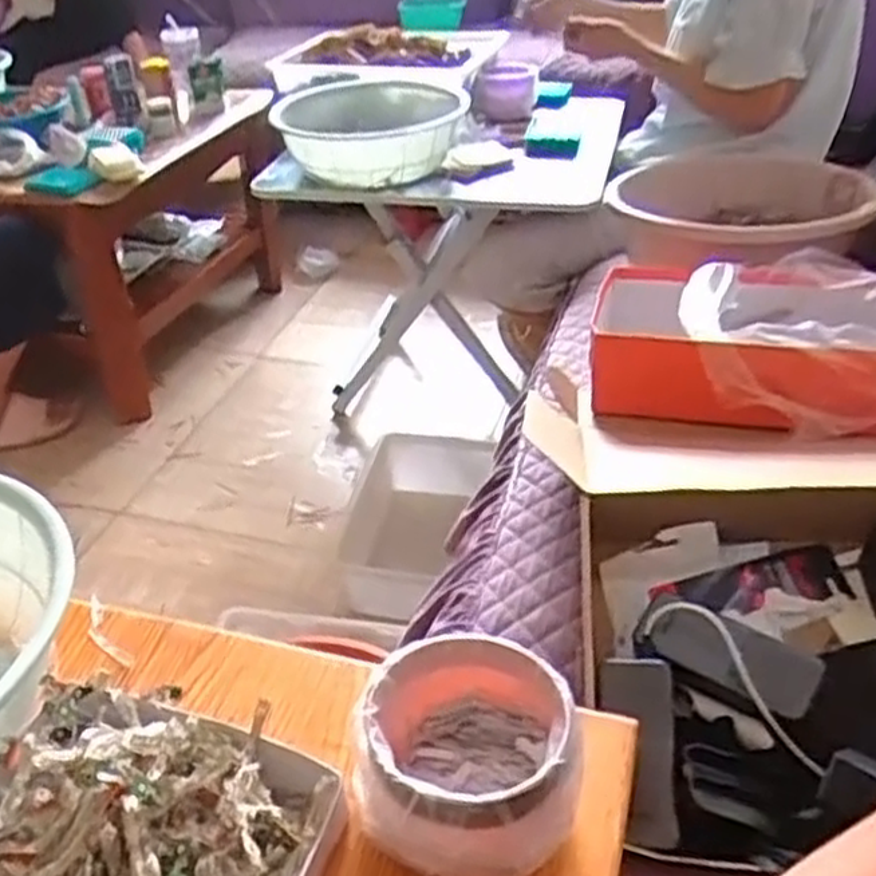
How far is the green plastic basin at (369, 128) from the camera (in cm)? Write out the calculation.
Endpoints: (268, 116), (465, 116)
Actual size: about 33.0 cm
Size in pixels = 465 - 268 = 197 px
Focal length: about 920 px
Distance from the camera = focal length * actual size / size in pixels = 920 * 33.0 / 197 = 154.1 cm
